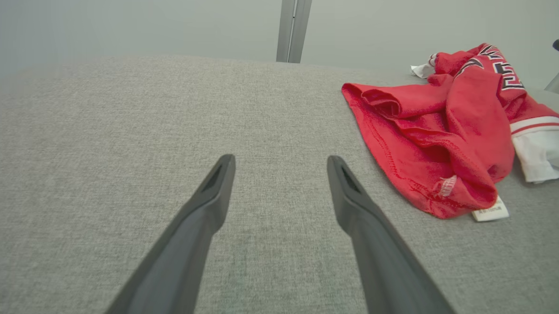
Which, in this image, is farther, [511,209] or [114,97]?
[114,97]

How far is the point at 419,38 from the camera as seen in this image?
64.3 cm

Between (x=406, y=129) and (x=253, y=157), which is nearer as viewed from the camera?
(x=253, y=157)

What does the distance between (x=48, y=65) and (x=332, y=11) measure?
59.3 cm

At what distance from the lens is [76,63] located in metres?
0.289

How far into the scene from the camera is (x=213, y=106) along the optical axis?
23.7 centimetres

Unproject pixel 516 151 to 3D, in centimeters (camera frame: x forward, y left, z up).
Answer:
(21.5, -22.7, 0.5)

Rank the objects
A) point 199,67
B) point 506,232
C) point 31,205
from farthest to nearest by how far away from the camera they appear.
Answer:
point 199,67, point 506,232, point 31,205

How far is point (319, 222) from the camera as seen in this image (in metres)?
0.159

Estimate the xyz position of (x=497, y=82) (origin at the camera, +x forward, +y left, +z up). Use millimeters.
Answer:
(229, -223, 76)

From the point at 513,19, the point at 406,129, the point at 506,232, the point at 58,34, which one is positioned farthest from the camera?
the point at 513,19

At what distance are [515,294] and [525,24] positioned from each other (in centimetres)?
90.0

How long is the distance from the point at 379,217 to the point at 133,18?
2.383ft

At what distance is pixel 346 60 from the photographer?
0.676 m

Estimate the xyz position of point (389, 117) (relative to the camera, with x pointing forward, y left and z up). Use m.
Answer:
(0.240, -0.115, 0.042)

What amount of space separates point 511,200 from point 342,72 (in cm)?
25.6

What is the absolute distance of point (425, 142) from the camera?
0.666 ft

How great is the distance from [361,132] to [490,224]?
0.123 meters

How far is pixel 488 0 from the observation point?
581mm

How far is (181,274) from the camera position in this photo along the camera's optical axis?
6.1 centimetres

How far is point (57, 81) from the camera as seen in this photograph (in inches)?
9.81

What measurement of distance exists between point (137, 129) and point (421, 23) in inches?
29.34

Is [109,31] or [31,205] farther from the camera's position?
[109,31]
